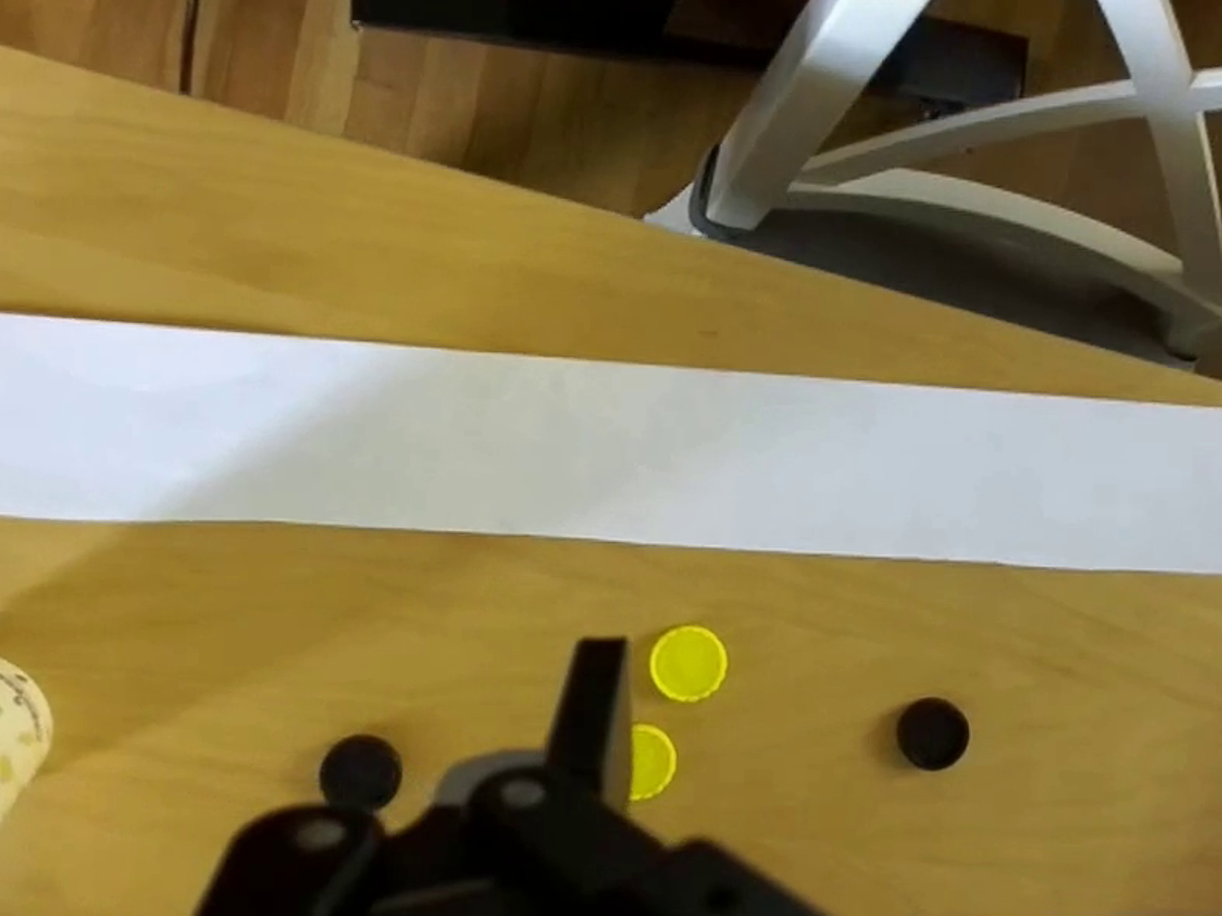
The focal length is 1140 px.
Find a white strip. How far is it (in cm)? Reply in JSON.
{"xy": [659, 452], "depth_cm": 46.9}
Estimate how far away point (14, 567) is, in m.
0.432
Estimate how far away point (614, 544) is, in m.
0.471
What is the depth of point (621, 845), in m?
0.105
